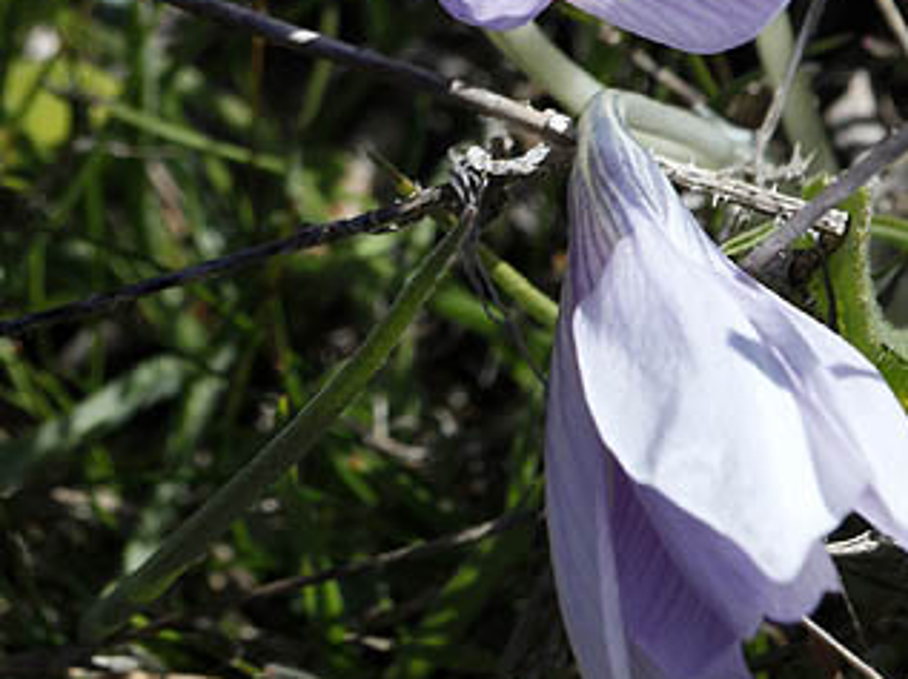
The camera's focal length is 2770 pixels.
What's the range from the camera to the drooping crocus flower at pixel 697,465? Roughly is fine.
18 centimetres
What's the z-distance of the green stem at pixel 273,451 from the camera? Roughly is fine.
20 centimetres
